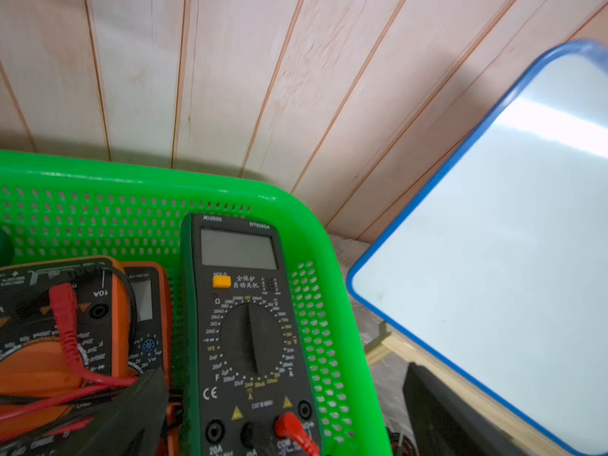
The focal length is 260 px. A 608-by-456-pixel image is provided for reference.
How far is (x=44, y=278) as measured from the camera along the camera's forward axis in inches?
5.78

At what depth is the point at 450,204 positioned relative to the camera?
18.9cm

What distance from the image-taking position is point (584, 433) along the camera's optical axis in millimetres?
237

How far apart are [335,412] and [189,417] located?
0.10 m

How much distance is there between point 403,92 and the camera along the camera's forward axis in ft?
0.78

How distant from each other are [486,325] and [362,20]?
0.24 m

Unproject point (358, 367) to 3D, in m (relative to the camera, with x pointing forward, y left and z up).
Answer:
(0.190, -0.039, -0.096)

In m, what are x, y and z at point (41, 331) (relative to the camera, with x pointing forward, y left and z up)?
(0.128, 0.144, -0.053)

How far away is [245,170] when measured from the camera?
29.0 cm

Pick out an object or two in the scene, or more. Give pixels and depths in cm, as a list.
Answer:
- orange multimeter [37, 339]: 12.5 cm
- dark green multimeter [246, 323]: 17.0 cm
- green basket [84, 169]: 16.9 cm

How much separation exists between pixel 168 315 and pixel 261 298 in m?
0.08

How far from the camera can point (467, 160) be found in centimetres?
17.7

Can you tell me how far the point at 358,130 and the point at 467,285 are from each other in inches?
6.36

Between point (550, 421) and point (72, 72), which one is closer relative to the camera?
point (72, 72)

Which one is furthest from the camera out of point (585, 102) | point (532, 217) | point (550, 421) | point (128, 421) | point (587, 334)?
point (550, 421)

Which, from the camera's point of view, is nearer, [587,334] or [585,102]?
[585,102]

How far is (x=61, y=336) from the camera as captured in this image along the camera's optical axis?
0.12 metres

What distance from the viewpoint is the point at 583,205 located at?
17.5 centimetres
